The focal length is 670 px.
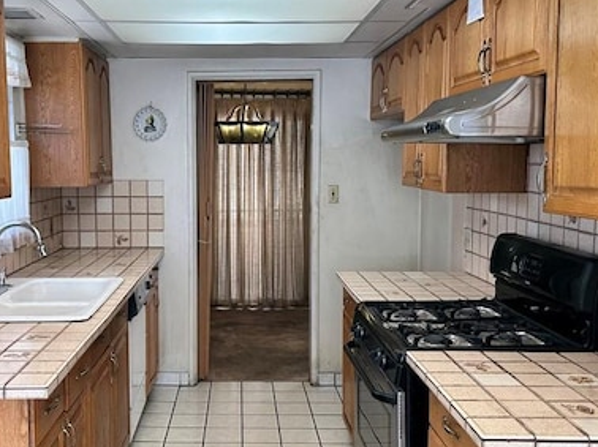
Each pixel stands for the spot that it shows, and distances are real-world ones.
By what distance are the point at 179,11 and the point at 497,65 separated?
1.28m

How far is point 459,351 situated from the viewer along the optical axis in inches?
86.5

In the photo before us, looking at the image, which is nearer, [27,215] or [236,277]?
[27,215]

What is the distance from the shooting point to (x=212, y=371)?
15.7 ft

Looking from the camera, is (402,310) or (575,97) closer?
(575,97)

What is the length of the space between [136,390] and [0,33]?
1991 millimetres

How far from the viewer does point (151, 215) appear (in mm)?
4350

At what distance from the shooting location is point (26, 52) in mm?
3403

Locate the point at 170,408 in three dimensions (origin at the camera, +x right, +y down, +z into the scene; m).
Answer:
(-0.79, 1.13, 4.03)

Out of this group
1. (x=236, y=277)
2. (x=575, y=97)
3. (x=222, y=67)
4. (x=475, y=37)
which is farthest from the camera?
(x=236, y=277)

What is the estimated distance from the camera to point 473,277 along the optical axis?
362 centimetres

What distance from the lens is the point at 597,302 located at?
7.39 feet

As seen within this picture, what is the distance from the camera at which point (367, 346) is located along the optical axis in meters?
2.58

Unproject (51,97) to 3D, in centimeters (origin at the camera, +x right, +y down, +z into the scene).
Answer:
(-131, -67, 344)

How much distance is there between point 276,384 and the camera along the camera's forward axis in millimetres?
4569

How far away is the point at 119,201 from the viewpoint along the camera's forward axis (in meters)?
4.31

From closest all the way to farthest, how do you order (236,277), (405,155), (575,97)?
(575,97) < (405,155) < (236,277)

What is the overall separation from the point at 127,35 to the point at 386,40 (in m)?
1.38

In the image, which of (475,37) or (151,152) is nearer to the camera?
(475,37)

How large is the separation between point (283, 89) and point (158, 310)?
2898 mm

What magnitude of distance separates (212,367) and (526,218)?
2.73m

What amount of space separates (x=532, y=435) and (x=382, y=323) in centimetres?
102

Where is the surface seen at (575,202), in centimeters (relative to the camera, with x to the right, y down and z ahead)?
(72, -5, 187)
